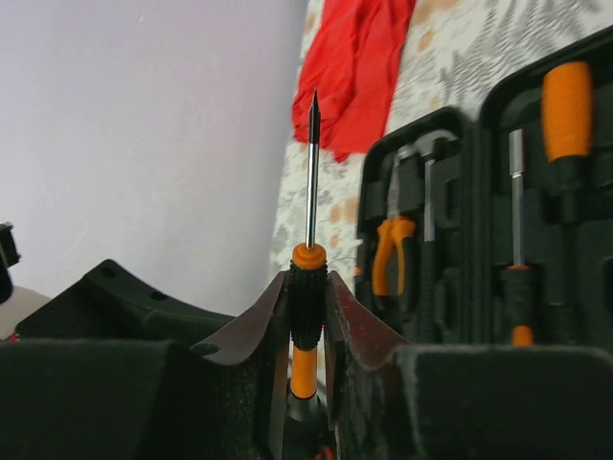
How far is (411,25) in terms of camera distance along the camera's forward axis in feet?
1.419

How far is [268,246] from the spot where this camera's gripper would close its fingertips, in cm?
60.7

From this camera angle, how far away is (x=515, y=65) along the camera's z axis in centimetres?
30.8

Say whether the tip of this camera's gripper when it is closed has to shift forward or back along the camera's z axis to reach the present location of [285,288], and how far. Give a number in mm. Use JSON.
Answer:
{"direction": "back", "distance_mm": 26}

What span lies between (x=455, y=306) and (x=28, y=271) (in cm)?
61.1

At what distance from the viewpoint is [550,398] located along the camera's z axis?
31mm

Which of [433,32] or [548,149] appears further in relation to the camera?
[433,32]

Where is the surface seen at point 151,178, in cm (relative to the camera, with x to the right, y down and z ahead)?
(-27.3, -9.6, 64.5)

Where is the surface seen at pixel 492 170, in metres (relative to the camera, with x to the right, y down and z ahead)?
(0.140, -0.049, 0.285)

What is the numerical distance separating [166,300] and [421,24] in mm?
398

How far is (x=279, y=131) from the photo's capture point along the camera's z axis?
0.748m

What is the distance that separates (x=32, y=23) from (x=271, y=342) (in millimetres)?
705

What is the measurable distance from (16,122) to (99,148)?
0.111 meters

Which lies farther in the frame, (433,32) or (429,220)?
(433,32)

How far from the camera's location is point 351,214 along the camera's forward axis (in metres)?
0.489

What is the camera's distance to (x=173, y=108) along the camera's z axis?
654 mm

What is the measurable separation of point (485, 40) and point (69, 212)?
2.016 feet

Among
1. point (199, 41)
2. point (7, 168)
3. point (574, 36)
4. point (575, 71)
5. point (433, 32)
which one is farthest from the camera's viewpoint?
point (199, 41)

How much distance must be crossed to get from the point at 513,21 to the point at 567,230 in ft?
0.642

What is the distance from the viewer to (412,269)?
0.349m

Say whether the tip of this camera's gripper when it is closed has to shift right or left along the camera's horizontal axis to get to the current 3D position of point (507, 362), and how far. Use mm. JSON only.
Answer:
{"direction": "right", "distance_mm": 18}

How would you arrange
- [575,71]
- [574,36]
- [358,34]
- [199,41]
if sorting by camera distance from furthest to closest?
[199,41] → [358,34] → [574,36] → [575,71]

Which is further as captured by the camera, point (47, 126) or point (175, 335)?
point (47, 126)

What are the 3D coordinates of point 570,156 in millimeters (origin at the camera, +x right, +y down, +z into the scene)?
(166, -49, 236)

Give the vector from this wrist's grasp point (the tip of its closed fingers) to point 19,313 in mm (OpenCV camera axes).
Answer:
(-152, 23, 45)

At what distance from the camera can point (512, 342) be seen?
24.2 centimetres

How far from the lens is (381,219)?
400 mm
